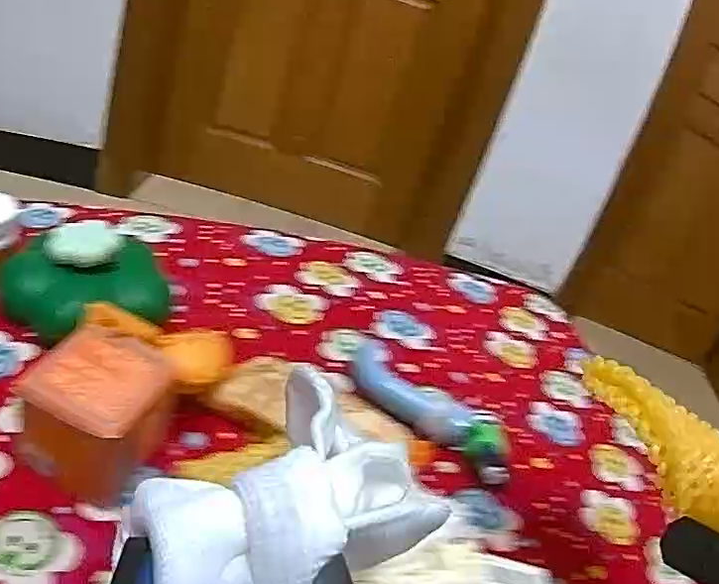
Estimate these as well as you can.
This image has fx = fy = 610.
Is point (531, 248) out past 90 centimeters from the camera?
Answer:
yes
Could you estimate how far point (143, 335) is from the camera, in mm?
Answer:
241 millimeters
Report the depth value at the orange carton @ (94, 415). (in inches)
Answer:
7.4 inches
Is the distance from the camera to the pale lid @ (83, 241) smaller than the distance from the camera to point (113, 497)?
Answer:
no
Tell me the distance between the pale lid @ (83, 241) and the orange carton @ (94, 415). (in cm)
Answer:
13.3 centimeters
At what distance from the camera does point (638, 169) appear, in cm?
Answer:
153.0 centimeters
